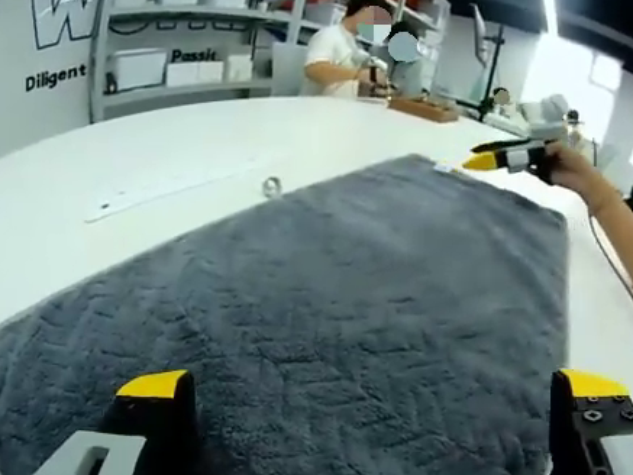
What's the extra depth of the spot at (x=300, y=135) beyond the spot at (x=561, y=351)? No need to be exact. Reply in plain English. Approximately 0.43 metres.
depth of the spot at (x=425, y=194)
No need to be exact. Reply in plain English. 0.41 metres from the camera.
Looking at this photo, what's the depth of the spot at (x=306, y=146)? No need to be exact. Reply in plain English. It's roughly 0.54 metres from the lens.
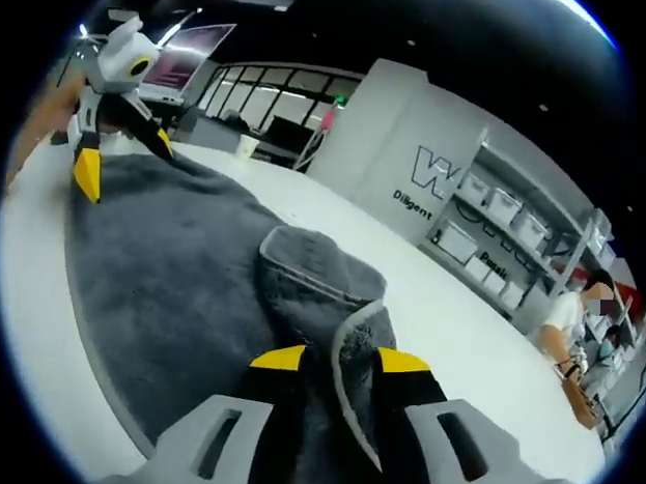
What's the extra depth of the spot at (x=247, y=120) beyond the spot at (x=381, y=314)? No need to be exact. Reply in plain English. Approximately 4.03 metres.
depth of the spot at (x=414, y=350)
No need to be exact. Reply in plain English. 0.22 metres from the camera.
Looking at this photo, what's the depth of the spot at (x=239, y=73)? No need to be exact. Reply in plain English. It's roughly 4.20 metres from the lens.
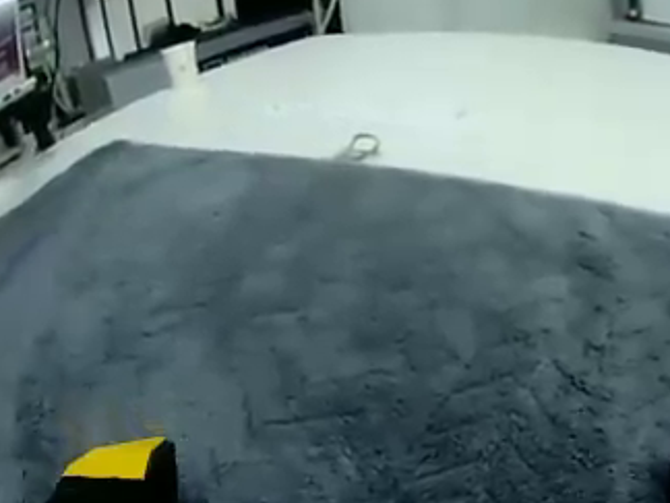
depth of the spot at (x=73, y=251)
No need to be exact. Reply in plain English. 0.29 metres from the camera.
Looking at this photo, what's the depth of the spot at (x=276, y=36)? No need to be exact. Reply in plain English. It's roughly 2.50 metres from the lens.
